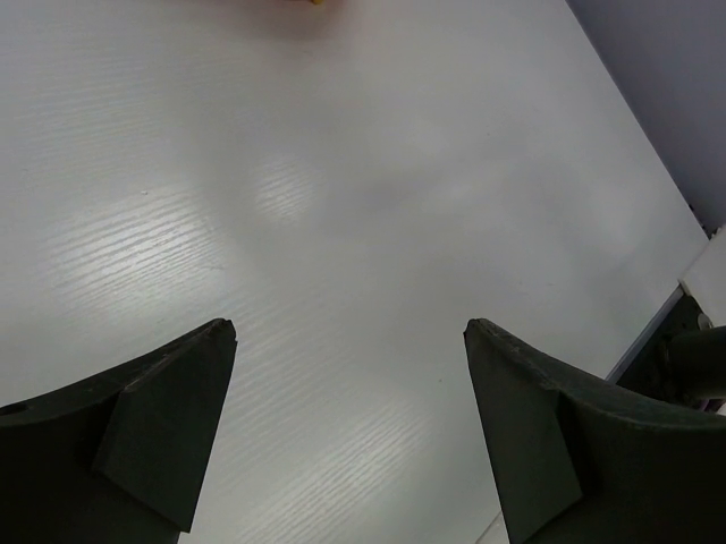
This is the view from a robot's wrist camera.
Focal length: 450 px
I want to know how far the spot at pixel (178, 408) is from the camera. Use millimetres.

105 mm

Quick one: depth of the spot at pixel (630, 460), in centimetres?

5.7 cm

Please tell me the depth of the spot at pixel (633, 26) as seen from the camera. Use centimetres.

57.9 cm

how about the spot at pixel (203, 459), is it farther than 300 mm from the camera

No

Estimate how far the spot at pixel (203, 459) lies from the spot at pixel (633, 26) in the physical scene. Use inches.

28.2 in

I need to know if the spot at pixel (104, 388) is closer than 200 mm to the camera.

Yes

